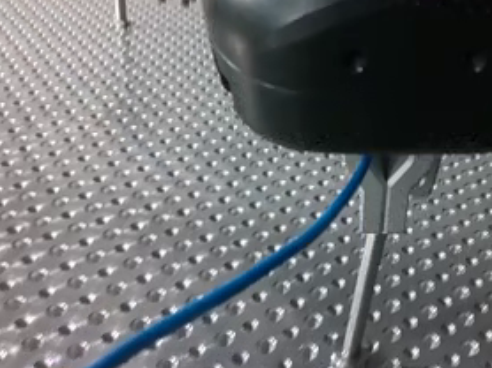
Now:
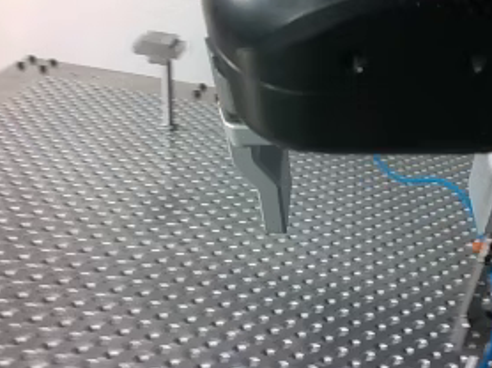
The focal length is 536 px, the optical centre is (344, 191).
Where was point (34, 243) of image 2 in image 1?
out of view
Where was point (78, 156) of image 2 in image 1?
[10, 44]
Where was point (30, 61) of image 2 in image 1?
out of view
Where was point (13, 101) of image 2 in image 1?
out of view
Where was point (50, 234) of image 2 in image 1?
out of view
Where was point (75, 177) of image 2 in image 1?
out of view
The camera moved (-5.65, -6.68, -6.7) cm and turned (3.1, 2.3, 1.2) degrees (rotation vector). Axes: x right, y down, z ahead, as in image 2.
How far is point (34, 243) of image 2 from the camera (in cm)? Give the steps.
Same point in image 1: out of view, so can't triangulate
Depth by eye ≈ 43.4 cm
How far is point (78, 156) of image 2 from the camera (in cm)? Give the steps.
Same point in image 1: (10, 44)
Lens distortion: small
With the camera's turn undone = (10, 44) rotated by (-3.1, -2.3, -1.2) degrees = (-19, 79)
Parallax in x = -19 − 78 = -97 px
Pixels from centre = -19 − 344 = -363 px
Depth = (focal length × move right − pixels from centre × move ahead) ÷ parallax = (536 × (-5.65) − (-363) × (-6.7)) ÷ (-97) = (-3028.4 − 2432.1) ÷ (-97) = -5460.5 ÷ (-97) = 56.3 cm
